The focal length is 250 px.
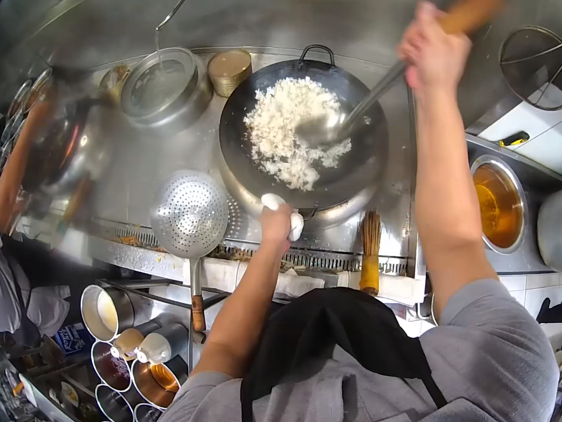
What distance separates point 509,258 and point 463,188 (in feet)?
2.467

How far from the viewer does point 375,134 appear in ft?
2.064

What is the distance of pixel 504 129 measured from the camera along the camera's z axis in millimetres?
503

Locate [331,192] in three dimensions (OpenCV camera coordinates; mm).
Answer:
(135, -49, 653)

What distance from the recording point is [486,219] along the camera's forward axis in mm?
571

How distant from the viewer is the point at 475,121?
0.496m

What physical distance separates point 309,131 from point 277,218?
0.213m

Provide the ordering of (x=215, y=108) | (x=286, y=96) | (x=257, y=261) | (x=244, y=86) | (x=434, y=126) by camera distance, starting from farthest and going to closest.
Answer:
(x=215, y=108) > (x=286, y=96) > (x=244, y=86) > (x=257, y=261) > (x=434, y=126)

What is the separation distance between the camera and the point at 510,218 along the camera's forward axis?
56.6cm

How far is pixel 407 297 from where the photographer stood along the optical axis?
65.8 centimetres

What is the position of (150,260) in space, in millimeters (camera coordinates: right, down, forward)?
(-420, 152, 706)

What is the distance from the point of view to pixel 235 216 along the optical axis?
788 millimetres

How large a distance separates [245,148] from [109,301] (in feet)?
2.014

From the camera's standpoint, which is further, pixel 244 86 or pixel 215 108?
pixel 215 108

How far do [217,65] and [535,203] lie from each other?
1431 mm

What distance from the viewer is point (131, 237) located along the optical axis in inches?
30.92

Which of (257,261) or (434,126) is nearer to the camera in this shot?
(434,126)

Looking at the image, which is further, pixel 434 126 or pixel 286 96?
pixel 286 96

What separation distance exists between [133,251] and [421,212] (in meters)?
0.813

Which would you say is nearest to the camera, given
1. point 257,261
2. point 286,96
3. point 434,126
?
point 434,126

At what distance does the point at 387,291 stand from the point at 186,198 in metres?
0.669

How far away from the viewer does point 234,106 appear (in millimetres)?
636

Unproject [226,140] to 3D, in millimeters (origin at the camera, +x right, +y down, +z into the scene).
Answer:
(-142, -179, 615)
